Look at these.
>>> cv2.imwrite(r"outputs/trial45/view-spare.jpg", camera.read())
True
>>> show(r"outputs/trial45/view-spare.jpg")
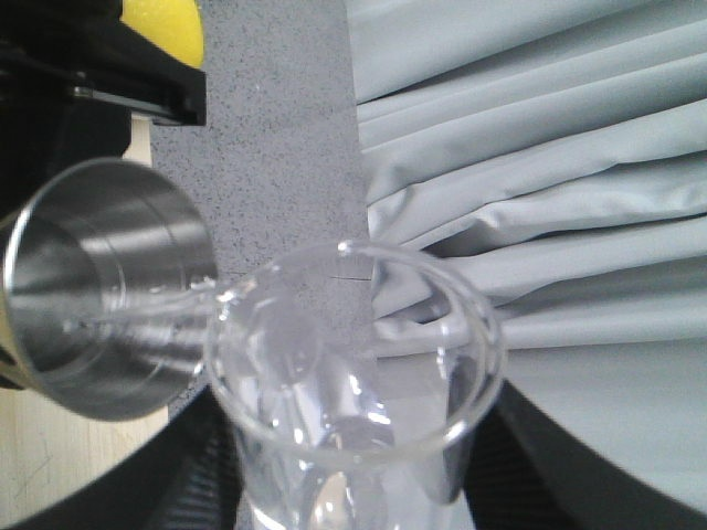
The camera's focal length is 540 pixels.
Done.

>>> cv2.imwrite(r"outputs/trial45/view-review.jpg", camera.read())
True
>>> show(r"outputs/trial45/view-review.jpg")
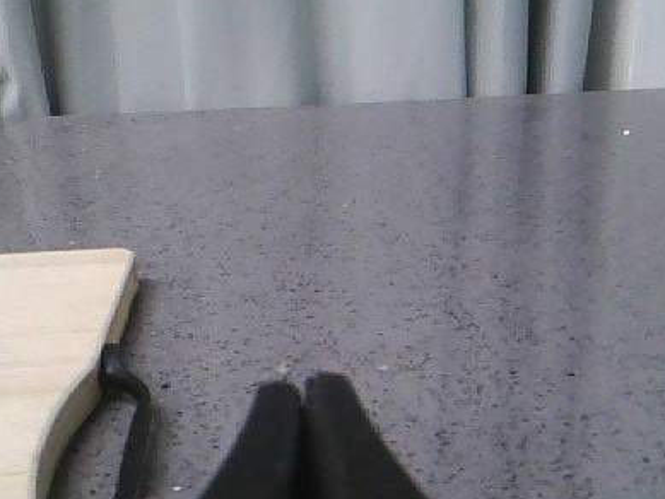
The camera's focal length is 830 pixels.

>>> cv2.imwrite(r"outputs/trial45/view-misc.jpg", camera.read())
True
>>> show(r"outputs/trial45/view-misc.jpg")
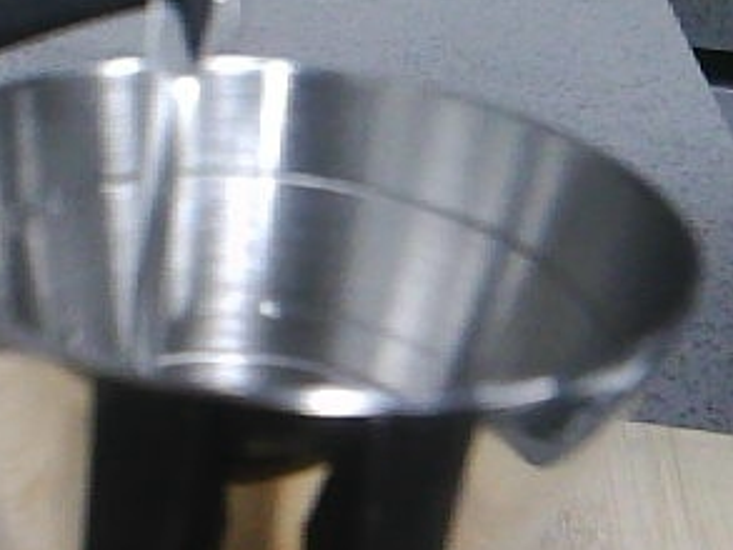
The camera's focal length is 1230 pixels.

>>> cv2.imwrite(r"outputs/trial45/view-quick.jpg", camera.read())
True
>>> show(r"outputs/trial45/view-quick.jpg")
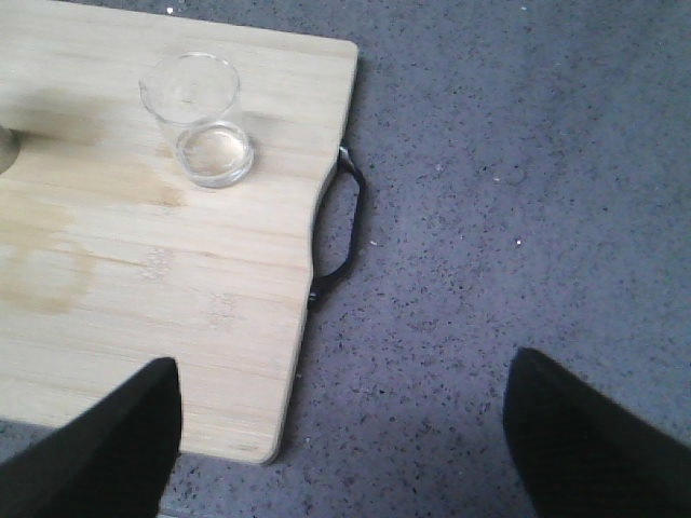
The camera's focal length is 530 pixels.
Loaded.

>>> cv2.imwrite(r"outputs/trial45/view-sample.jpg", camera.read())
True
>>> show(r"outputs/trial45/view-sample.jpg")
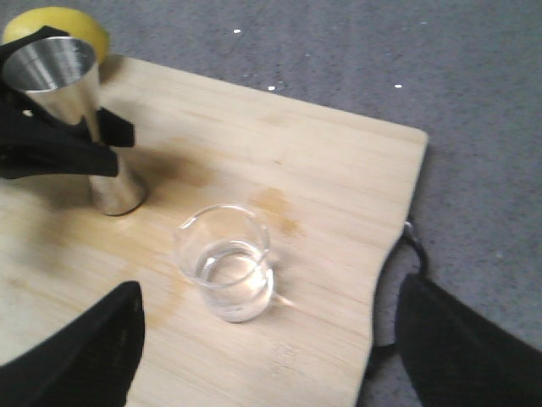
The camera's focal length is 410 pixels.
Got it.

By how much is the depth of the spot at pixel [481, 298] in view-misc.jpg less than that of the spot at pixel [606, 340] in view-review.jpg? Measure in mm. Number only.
243
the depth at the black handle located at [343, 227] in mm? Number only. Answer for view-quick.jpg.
323
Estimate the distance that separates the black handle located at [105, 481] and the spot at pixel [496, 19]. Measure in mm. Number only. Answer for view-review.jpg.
524
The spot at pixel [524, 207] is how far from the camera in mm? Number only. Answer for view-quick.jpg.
333
